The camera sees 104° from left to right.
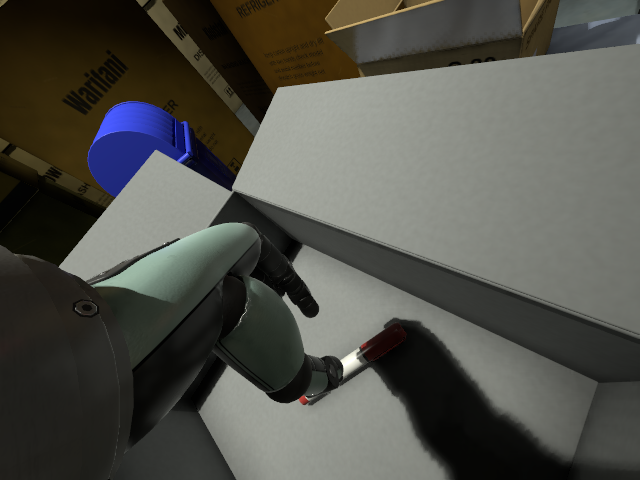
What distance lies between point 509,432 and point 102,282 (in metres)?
0.282

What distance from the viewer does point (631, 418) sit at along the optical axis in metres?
0.135

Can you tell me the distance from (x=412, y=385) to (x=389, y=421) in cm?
4.0

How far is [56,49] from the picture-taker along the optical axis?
1.018 metres

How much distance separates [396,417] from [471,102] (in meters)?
0.269

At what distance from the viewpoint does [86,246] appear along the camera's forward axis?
30.8 centimetres

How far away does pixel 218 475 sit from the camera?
0.884 ft

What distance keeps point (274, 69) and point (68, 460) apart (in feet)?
4.745

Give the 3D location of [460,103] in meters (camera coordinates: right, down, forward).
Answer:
(0.096, -0.093, 0.169)

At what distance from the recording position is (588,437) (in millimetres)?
169

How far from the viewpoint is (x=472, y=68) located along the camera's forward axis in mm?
171

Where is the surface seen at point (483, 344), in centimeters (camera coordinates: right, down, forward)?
(15.1, 9.6, 22.9)

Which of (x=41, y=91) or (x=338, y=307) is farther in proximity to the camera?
(x=41, y=91)

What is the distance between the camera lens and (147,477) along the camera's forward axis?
0.227 metres

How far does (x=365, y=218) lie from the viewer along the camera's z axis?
0.187 m

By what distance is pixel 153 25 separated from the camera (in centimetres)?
120.5

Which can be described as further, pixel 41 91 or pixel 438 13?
pixel 41 91

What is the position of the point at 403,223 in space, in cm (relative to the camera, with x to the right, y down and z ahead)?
(5.7, -1.1, 16.9)

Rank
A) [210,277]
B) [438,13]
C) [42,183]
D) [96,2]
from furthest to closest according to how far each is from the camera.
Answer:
1. [42,183]
2. [96,2]
3. [438,13]
4. [210,277]

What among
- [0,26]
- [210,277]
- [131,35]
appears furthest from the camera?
[131,35]

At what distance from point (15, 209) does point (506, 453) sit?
6.458 ft

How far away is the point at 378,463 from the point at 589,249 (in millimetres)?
238

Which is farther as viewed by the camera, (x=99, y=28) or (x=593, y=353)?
(x=99, y=28)
